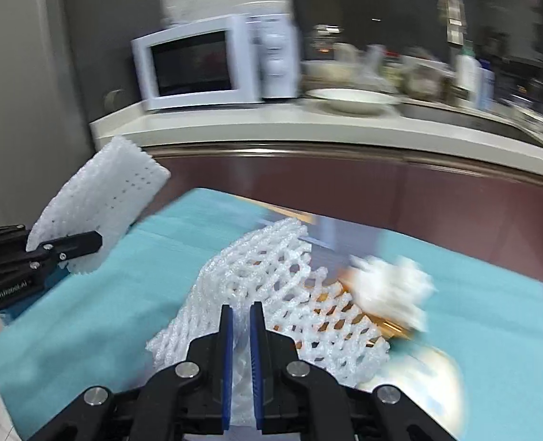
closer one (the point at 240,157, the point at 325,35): point at 240,157
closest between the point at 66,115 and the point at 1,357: point at 1,357
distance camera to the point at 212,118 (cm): 65.8
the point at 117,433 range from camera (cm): 5.2
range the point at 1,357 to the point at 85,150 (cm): 58.9
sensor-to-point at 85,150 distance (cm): 64.6
